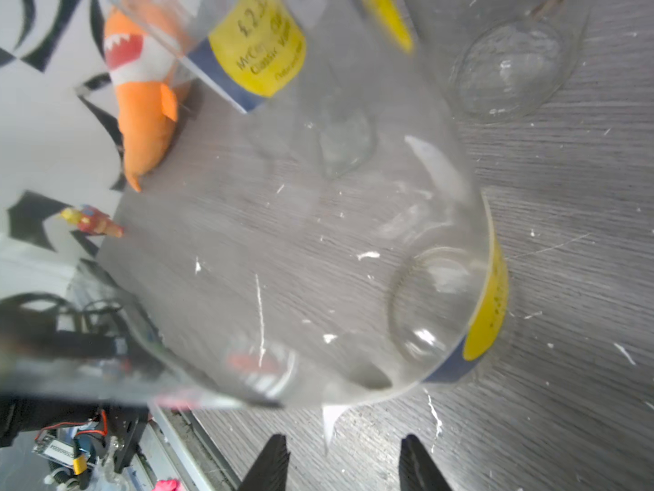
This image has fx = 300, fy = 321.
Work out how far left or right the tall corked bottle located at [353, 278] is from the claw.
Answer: Right by 0.002 meters.
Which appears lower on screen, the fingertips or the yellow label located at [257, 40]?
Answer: The fingertips.
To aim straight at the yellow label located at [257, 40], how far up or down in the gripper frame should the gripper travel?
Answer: Up by 0.114 meters.
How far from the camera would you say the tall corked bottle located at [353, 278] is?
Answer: 0.199 meters.
